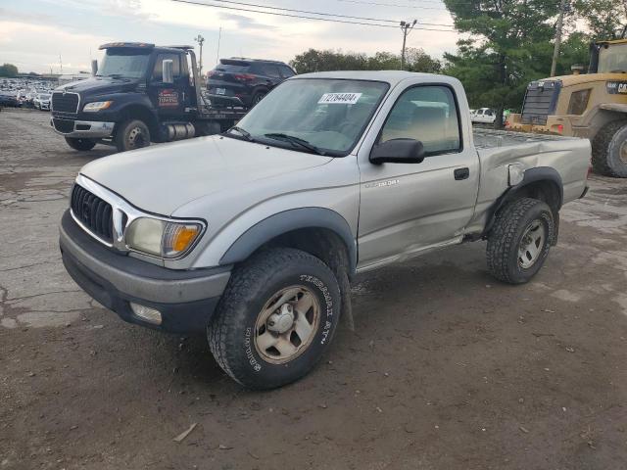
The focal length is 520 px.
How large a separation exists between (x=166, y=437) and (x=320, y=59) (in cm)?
4401

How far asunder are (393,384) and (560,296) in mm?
2258

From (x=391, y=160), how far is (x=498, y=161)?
1477mm

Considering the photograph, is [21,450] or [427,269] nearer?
[21,450]

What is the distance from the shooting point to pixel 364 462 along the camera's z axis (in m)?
2.49

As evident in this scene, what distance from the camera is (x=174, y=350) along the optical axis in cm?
346

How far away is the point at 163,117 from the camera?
477 inches

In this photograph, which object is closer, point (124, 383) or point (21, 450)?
point (21, 450)

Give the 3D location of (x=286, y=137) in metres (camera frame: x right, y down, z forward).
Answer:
(-0.19, -0.68, 3.62)

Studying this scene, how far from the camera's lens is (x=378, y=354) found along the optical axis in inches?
137

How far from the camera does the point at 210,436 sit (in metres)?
2.64

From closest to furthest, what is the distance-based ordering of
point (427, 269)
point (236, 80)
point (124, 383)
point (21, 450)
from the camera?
1. point (21, 450)
2. point (124, 383)
3. point (427, 269)
4. point (236, 80)

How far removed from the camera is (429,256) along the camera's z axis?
5.55 meters

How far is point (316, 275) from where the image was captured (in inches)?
119

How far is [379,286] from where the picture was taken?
468 centimetres

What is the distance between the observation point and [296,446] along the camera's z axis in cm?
258

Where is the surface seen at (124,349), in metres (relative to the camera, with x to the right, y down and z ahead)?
(-1.24, 0.75, 3.44)

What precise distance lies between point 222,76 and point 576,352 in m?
13.4

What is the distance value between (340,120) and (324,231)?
86 centimetres

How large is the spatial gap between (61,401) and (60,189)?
5.99m

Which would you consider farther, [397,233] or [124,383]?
[397,233]

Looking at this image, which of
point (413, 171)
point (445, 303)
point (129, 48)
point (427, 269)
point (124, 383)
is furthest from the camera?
point (129, 48)

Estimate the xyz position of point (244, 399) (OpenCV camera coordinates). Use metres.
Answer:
(-0.39, 0.93, 2.95)
